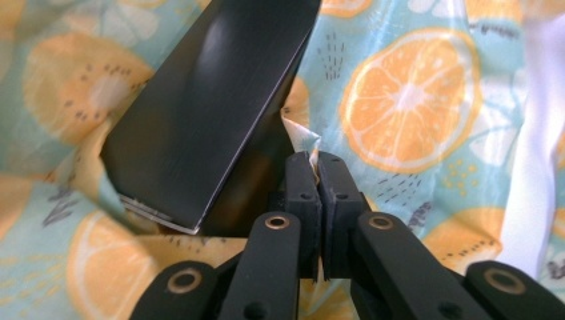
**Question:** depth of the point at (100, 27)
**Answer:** About 11.4 centimetres

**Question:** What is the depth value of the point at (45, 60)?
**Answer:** About 10.5 centimetres

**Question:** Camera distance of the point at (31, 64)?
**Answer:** About 10.3 centimetres

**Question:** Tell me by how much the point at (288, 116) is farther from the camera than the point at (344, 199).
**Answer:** About 2.2 centimetres

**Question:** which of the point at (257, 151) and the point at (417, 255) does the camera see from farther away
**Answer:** The point at (257, 151)

